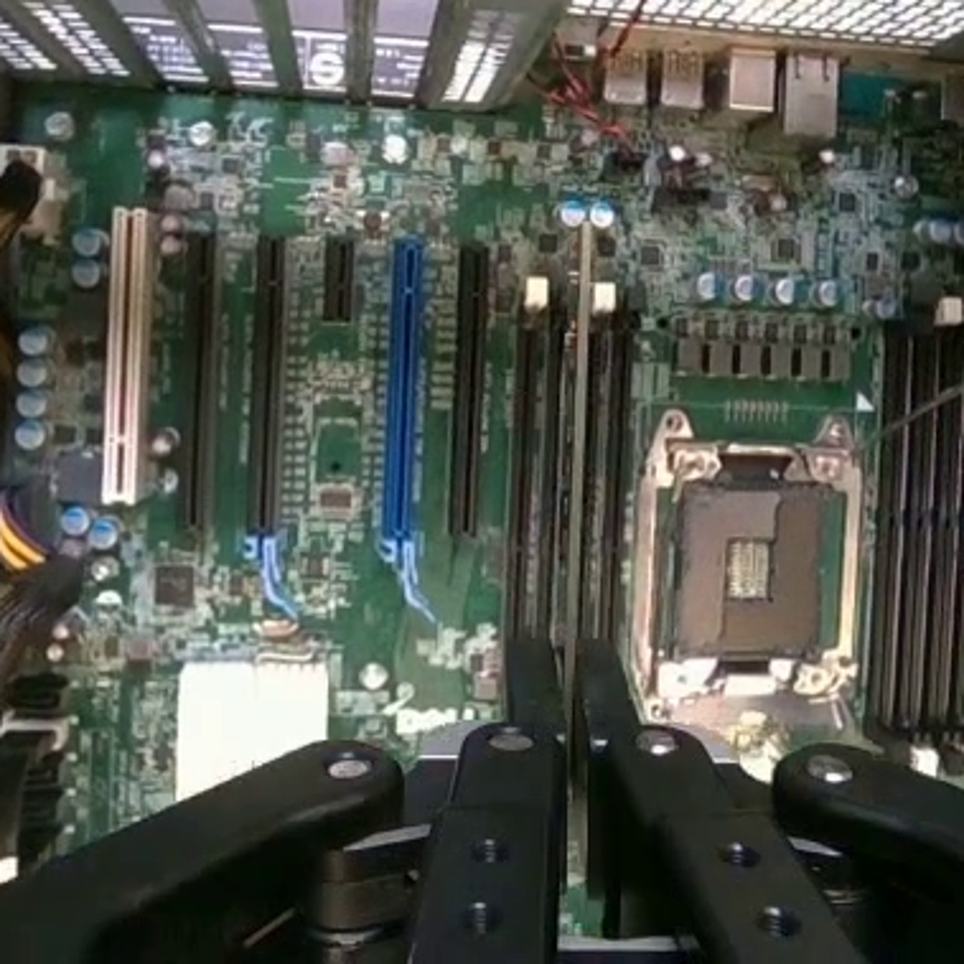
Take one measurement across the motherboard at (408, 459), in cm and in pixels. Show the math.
Physical size ~ 27.6 cm
Edge pixels: (8, 469), (877, 449)
Size in the image = sqrt((877 - 8)**2 + (469 - 449)**2) = 869 px
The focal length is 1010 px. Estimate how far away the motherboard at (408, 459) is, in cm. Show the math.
Distance = focal length * physical size / size in the image = 1010 * 27.6 / 869 = 32.1 cm
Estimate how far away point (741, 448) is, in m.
0.324
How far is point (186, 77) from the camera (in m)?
0.291
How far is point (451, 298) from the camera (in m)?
0.315
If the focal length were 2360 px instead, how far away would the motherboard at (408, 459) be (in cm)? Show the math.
Distance = focal length * physical size / size in the image = 2360 * 27.6 / 869 = 75.0 cm
